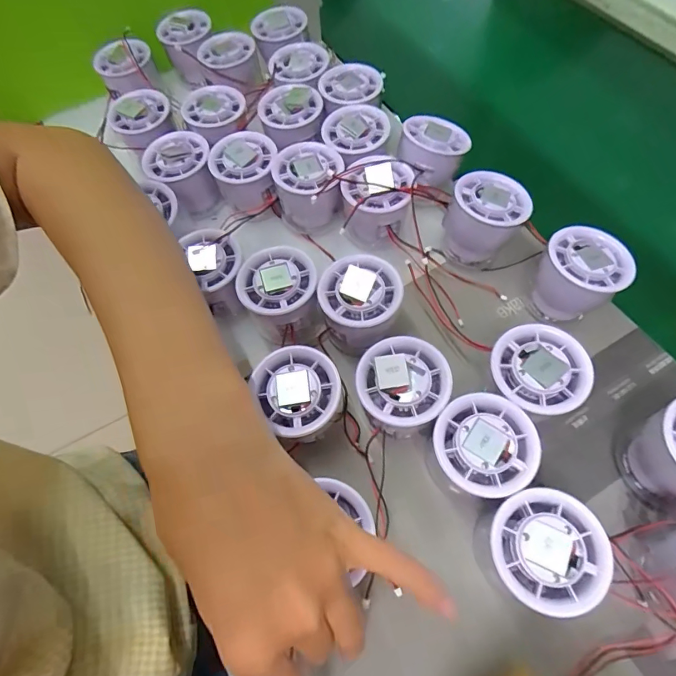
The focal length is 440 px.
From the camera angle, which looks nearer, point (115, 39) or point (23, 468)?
point (23, 468)

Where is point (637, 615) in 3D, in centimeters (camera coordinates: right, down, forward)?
(16.8, 15.6, 24.5)

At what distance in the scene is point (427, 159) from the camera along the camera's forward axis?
1.167ft

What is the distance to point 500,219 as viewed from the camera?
1.047ft

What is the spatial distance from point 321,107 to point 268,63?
0.10 metres

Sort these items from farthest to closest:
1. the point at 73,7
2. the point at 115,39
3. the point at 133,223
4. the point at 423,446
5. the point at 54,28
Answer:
the point at 115,39 > the point at 54,28 > the point at 73,7 > the point at 423,446 > the point at 133,223

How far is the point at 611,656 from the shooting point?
23.4 centimetres

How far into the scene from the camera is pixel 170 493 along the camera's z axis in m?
0.17

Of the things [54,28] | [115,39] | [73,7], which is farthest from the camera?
[115,39]

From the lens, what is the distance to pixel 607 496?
0.912 ft

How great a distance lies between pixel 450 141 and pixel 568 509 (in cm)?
28.4

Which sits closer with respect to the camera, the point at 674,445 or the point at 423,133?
the point at 674,445

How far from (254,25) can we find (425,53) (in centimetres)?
31.8

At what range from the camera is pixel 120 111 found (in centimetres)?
38.7

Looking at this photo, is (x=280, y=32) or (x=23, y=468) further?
(x=280, y=32)

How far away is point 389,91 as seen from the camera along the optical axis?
708 mm

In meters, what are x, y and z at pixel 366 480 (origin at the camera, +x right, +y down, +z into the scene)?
(0.020, 0.098, 0.299)

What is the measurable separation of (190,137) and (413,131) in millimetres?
191

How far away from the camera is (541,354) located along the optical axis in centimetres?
26.7

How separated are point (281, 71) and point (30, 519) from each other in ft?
1.44

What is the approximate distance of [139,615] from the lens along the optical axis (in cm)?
33.9

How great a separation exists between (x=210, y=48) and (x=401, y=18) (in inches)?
13.56

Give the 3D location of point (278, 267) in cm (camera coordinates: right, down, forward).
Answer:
(-4.2, -5.1, 31.2)
